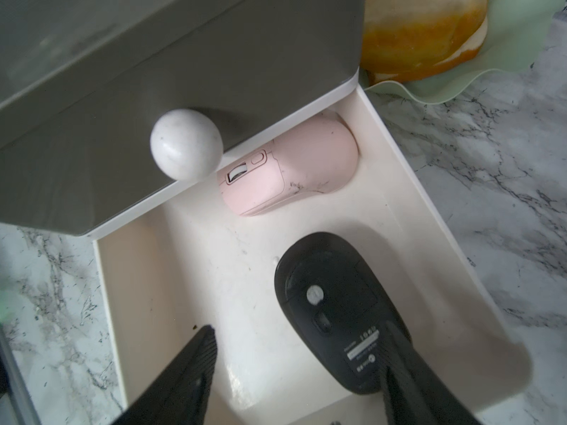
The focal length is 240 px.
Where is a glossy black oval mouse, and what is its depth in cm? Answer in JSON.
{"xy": [334, 302], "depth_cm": 14.1}
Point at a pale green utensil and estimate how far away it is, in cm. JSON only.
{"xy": [519, 20], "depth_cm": 22.9}
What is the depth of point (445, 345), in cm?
15.4
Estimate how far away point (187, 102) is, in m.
0.10
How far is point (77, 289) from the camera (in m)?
0.30
